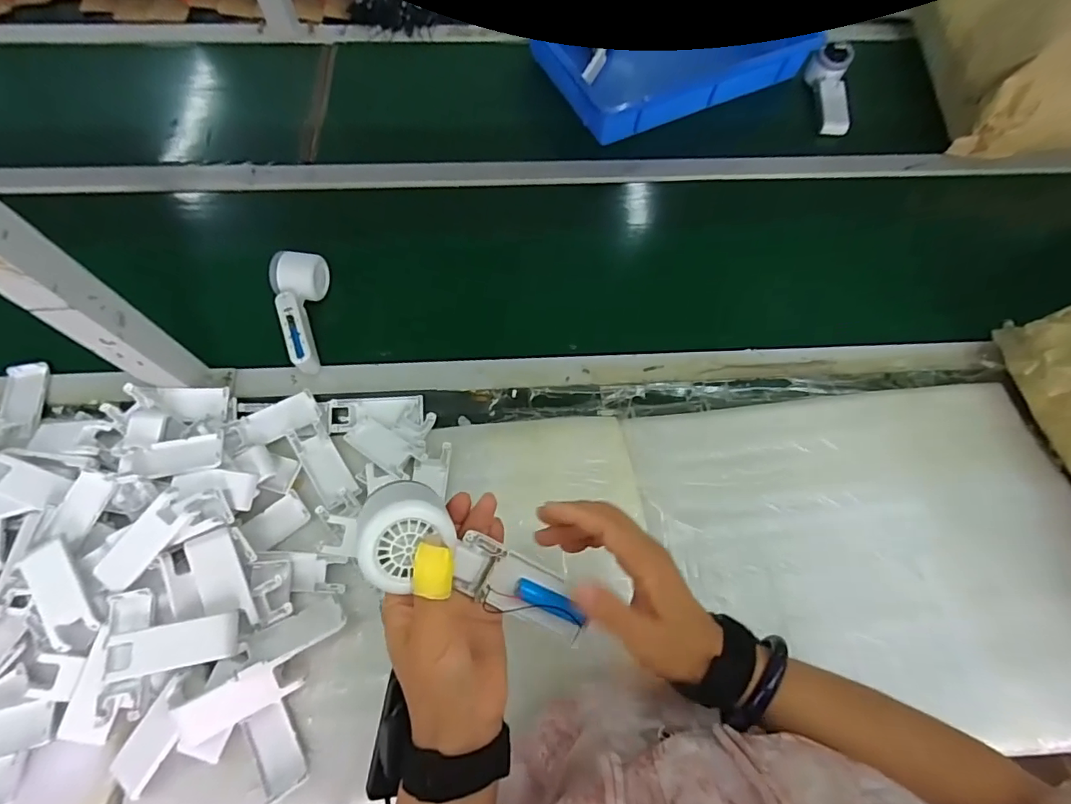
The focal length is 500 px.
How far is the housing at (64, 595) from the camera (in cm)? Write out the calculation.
Edge pixels: (37, 547), (82, 651)
True size: about 10.5 cm
Size in pixels = sqrt((82 - 37)^2 + (651 - 547)^2) = 113 px
Depth = focal length * true size / size in pixels = 500 * 10.5 / 113 = 46.5 cm
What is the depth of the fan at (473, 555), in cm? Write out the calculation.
Edge pixels: (355, 556), (583, 614)
True size: about 15.7 cm
Size in pixels = sqrt((583 - 355)^2 + (614 - 556)^2) = 235 px
Depth = focal length * true size / size in pixels = 500 * 15.7 / 235 = 33.4 cm
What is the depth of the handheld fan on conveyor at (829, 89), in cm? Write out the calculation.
Edge pixels: (830, 42), (824, 135)
True size: about 15.3 cm
Size in pixels = sqrt((830 - 824)^2 + (135 - 42)^2) = 93 px
Depth = focal length * true size / size in pixels = 500 * 15.3 / 93 = 82.3 cm
